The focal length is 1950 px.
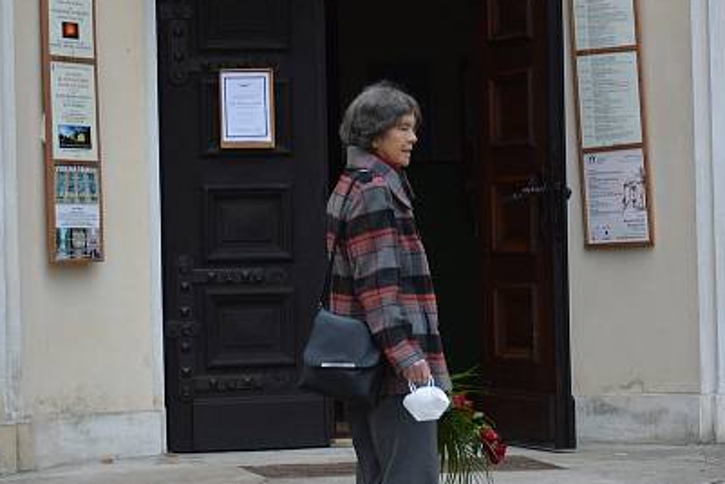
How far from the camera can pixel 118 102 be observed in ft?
31.2

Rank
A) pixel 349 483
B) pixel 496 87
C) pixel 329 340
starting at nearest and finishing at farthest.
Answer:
pixel 329 340 → pixel 349 483 → pixel 496 87

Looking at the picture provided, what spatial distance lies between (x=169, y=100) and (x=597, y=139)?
2147 millimetres

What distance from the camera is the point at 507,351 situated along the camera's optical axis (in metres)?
9.79

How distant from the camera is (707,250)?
957 cm

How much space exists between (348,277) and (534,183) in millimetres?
3179

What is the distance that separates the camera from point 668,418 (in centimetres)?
963

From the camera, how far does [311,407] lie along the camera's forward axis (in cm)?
974

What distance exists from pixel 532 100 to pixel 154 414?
2411mm

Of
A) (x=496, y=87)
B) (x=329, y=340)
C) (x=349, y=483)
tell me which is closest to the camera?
(x=329, y=340)

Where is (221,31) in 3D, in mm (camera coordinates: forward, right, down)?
(9707, -704, -1051)

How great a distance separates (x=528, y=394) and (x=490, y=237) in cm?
87

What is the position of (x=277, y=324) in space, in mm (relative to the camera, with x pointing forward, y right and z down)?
(9775, -427, 413)

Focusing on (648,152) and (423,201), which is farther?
(423,201)

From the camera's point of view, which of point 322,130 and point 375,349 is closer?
point 375,349

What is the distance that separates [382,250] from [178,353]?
136 inches

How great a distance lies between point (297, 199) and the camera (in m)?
9.78

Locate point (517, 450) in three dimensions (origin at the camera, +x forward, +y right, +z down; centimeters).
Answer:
(948, 75, 101)

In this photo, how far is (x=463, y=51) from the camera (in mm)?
13423

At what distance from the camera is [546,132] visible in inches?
370

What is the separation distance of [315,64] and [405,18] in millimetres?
3848

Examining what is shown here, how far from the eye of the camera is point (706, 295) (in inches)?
377
